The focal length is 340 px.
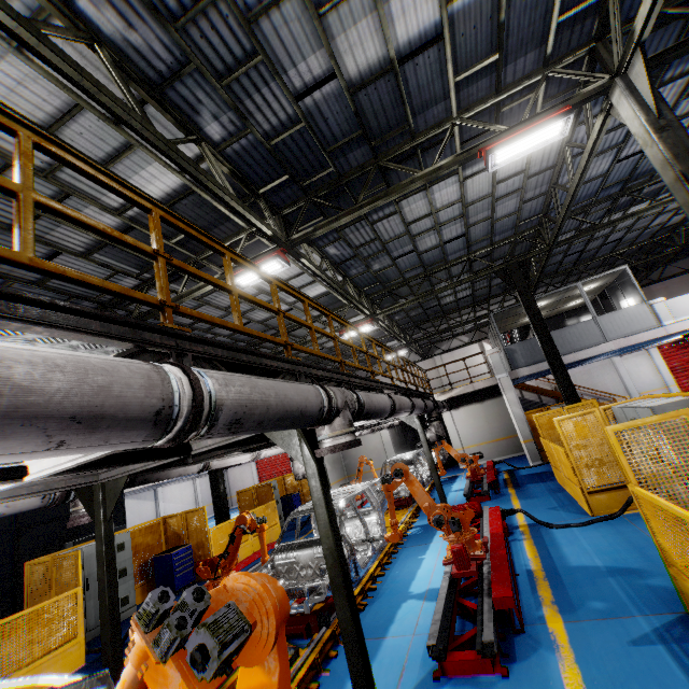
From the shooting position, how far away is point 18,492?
4746mm

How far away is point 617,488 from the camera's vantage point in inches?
305

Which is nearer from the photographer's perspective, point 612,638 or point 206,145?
point 612,638

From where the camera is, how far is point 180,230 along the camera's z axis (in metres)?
3.55

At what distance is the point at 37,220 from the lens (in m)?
7.48

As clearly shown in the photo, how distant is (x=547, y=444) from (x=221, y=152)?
11970 mm

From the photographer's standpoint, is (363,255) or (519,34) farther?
(363,255)

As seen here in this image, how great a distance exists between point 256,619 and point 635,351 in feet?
96.0

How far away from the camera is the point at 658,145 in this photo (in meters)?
6.02

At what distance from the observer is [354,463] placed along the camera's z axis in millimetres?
22094

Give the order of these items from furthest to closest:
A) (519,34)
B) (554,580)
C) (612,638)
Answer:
(519,34)
(554,580)
(612,638)

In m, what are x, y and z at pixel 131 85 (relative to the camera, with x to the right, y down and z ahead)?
(-3.32, -4.05, 5.38)

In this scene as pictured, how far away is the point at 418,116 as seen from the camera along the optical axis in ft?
24.7

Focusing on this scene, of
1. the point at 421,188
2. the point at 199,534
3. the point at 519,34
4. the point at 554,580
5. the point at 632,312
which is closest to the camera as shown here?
the point at 554,580

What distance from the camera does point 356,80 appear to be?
252 inches

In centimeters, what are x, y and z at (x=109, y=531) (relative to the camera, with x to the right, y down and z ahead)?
(-374, 297, 547)

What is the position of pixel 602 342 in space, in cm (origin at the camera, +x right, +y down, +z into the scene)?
(1141, -7, 1524)

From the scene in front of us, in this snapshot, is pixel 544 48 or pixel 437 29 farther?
pixel 544 48

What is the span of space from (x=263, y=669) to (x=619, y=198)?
56.0 feet

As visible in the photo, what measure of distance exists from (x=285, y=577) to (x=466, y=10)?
1073 cm

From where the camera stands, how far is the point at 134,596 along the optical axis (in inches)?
393

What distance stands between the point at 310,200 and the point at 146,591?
512 inches

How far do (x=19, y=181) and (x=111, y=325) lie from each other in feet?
3.38
